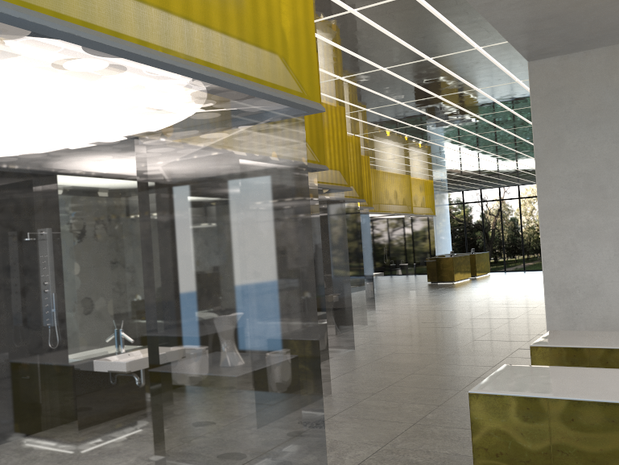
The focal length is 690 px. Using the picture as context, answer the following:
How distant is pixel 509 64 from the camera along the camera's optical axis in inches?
580

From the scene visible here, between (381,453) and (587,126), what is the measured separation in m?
6.46

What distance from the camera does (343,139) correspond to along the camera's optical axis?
17.1m

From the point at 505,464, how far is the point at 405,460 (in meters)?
2.02

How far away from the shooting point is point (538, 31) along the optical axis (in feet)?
34.4

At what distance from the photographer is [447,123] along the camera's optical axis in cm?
2134

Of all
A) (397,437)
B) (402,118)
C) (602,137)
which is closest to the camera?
(397,437)

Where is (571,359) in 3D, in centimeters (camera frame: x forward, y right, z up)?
(912, 310, -155)

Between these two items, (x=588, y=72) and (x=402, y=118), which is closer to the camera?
(x=588, y=72)

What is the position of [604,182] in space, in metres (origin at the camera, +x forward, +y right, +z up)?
(11.85, 4.47, 0.77)

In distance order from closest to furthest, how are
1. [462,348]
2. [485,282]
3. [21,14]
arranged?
1. [21,14]
2. [462,348]
3. [485,282]

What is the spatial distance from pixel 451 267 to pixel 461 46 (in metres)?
29.7

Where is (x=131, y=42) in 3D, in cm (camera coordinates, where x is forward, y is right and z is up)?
(435, -114, 123)

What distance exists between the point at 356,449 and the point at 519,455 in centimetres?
275

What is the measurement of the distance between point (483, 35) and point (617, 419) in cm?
790

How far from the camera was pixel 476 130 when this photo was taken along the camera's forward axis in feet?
76.1

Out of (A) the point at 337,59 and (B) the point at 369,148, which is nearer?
(A) the point at 337,59

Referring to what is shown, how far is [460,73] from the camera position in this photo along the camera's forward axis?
15.0m

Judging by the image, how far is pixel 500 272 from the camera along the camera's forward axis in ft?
166

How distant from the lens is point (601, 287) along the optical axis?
11874mm

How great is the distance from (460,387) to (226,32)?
878 centimetres

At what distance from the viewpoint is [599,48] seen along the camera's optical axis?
11.9 metres

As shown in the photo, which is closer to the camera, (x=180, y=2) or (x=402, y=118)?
(x=180, y=2)
